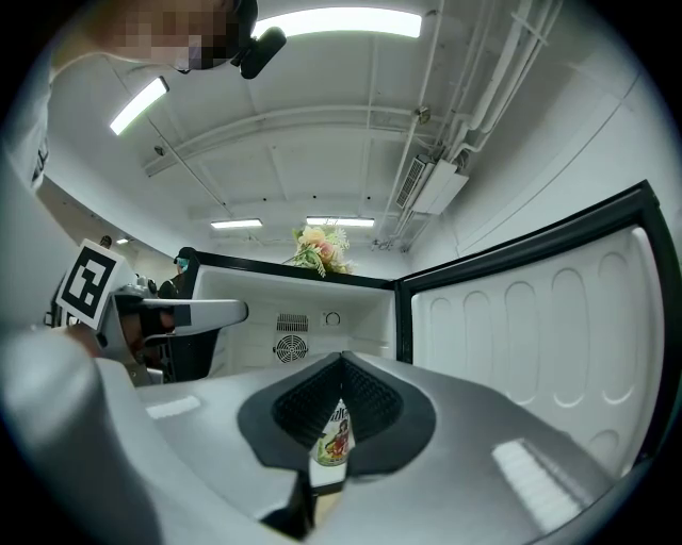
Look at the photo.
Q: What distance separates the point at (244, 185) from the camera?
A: 2592 mm
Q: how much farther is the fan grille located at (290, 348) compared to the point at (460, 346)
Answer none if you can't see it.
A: 221 mm
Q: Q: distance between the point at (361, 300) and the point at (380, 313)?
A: 56 mm
